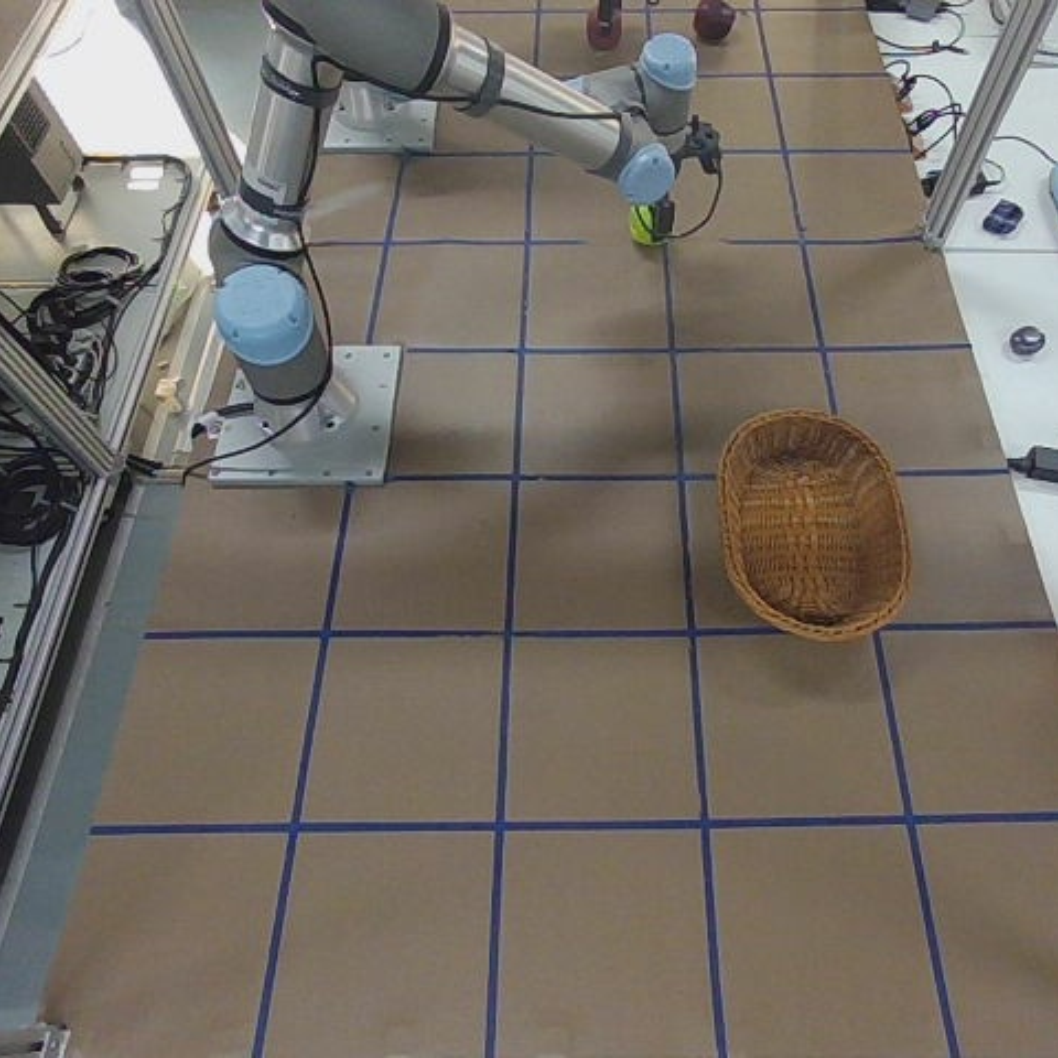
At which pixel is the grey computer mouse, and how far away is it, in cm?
(1028, 338), 138.9 cm
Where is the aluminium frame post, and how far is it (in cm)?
(935, 232), 137.7 cm
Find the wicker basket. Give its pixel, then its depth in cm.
(827, 558), 109.4 cm
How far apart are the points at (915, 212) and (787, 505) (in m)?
0.666
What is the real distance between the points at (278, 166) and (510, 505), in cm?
51.9
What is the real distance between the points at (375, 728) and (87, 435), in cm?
137.2
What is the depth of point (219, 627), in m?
1.066
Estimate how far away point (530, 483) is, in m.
1.176
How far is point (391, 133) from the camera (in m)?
1.548
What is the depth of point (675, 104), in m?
1.132
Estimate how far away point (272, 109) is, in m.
0.957
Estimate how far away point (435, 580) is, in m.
1.099
